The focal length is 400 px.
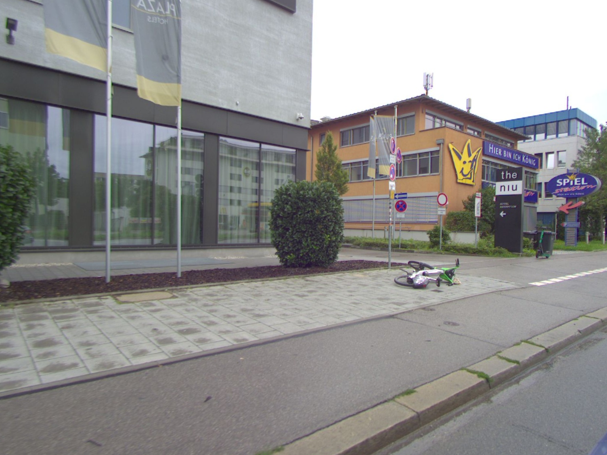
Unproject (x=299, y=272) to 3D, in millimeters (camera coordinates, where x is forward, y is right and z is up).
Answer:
(8958, -91, -965)

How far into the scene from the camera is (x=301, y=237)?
33.0ft

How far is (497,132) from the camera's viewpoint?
37083 millimetres

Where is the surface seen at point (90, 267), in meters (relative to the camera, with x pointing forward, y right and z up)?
(9.64, -5.15, -0.92)

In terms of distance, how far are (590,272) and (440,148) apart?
685 inches

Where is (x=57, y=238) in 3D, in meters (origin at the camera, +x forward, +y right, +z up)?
(10.65, -6.56, -0.30)

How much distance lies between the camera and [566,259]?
15731 millimetres

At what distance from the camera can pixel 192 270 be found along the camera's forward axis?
9531mm

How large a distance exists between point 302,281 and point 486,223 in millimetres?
21563

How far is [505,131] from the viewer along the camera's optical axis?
38.3 metres

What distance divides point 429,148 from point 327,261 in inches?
831

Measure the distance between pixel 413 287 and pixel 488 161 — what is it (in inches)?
1094

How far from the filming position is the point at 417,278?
26.8 ft

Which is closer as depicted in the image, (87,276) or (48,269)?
(87,276)

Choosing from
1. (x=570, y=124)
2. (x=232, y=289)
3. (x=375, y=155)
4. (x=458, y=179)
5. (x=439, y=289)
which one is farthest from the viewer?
(x=570, y=124)

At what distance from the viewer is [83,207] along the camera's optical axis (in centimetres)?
1098

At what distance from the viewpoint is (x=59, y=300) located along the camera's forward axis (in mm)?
5693

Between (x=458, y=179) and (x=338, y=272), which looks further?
(x=458, y=179)

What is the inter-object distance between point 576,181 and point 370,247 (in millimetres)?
13905

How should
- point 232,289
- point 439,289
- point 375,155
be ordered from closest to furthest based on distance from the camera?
point 232,289
point 439,289
point 375,155

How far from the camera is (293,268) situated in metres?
9.78

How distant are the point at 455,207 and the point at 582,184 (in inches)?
298

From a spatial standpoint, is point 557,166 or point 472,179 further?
point 557,166
